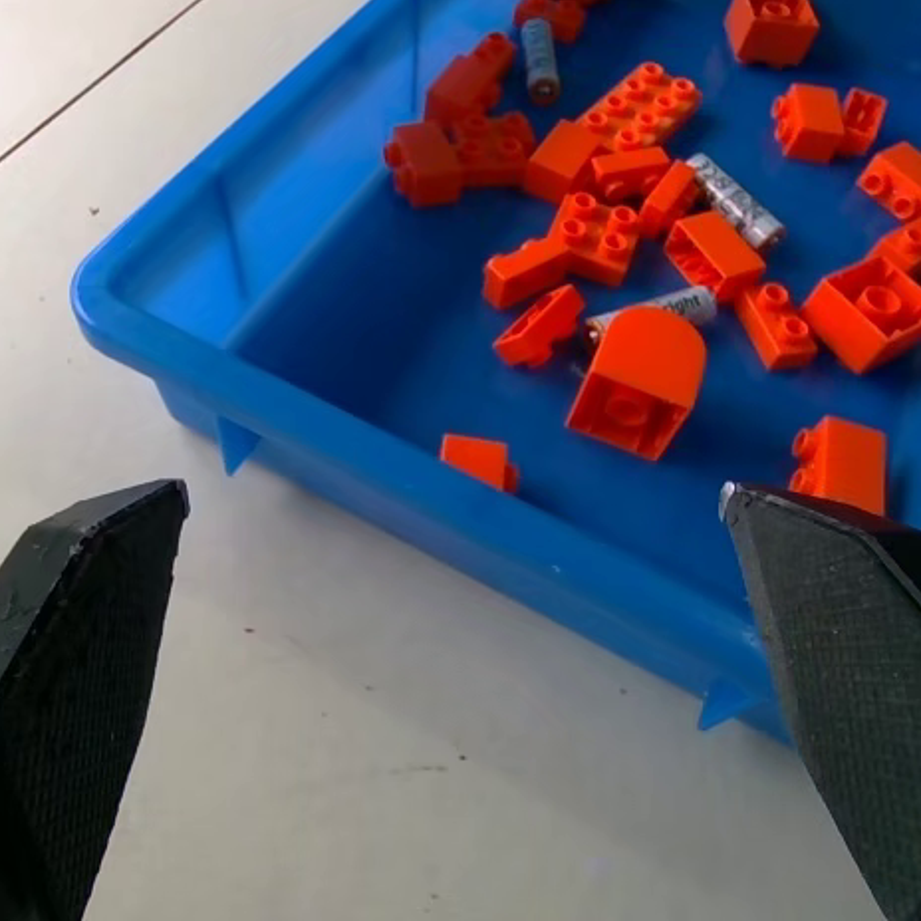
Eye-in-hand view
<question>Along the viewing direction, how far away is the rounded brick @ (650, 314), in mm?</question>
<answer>About 228 millimetres</answer>
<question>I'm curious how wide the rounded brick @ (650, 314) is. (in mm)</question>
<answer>About 30 millimetres</answer>
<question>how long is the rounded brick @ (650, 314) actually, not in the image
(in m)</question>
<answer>About 0.044 metres</answer>
